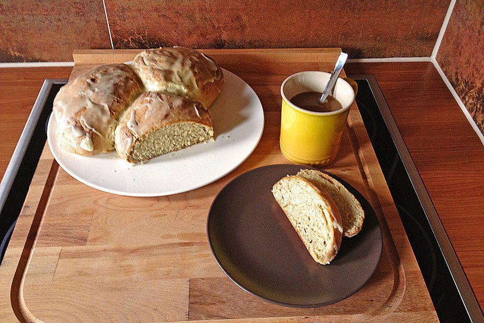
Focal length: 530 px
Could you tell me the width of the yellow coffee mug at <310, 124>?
7.7 cm
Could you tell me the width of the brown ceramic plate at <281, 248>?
18.6 cm
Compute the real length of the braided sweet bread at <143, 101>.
21.0 cm
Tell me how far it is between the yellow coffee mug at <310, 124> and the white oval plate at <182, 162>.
16.5 cm
